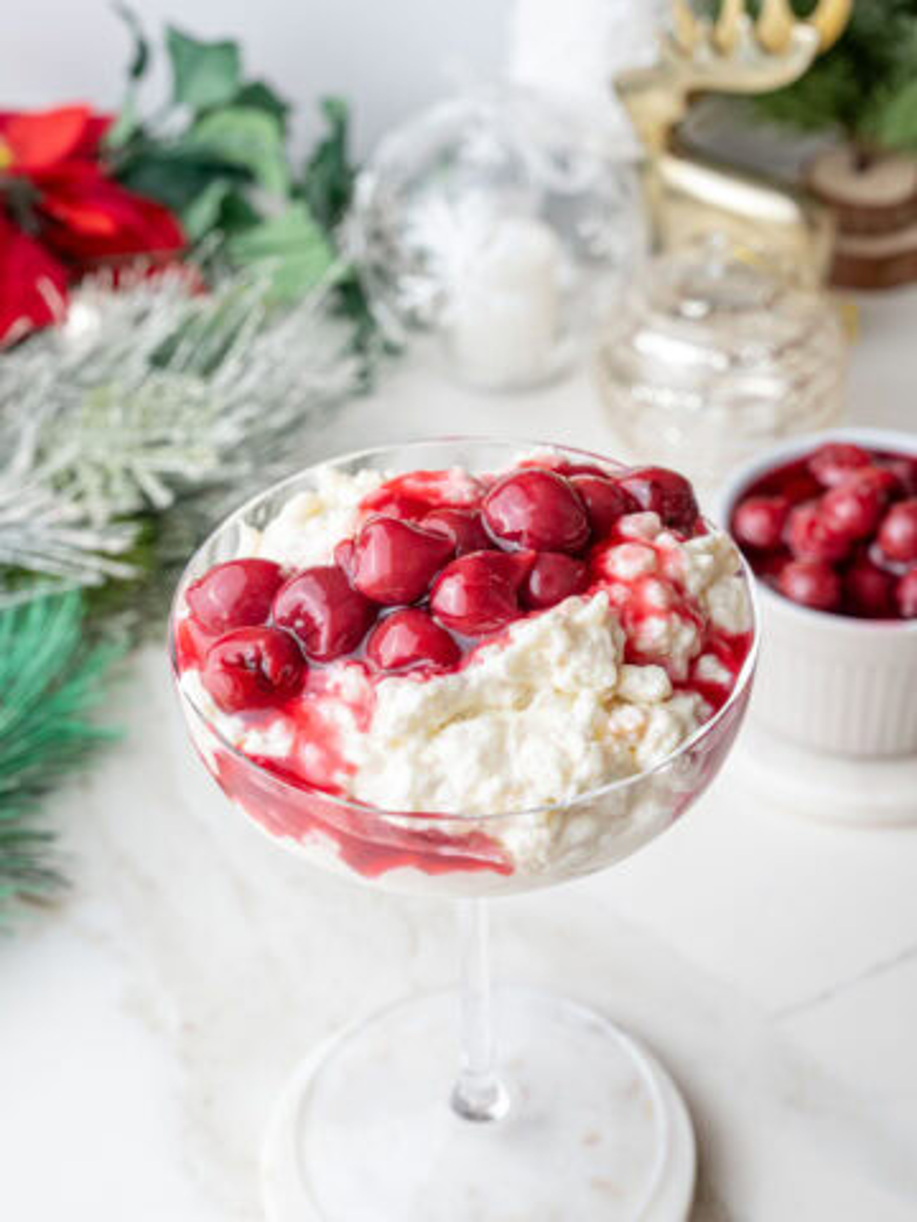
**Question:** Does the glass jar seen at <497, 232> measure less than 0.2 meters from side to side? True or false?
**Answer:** true

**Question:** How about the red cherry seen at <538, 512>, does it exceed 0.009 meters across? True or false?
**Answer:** true

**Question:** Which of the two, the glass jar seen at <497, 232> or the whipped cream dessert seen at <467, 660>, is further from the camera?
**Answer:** It would be the glass jar.

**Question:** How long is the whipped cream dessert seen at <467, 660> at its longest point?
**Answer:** It comes to about 0.104 meters.

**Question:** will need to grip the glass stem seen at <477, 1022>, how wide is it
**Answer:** I'd say 0.007 meters.

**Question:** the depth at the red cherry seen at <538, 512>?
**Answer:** 0.423 meters.

